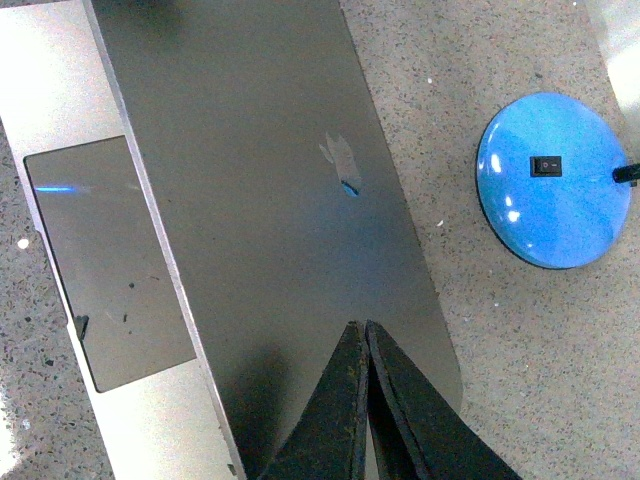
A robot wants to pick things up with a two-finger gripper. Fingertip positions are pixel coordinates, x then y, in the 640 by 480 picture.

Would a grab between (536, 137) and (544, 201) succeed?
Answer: Yes

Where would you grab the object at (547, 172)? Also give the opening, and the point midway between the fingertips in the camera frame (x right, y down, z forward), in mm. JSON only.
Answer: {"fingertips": [[537, 144], [540, 194]], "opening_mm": 37, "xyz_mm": [157, -54, 284]}

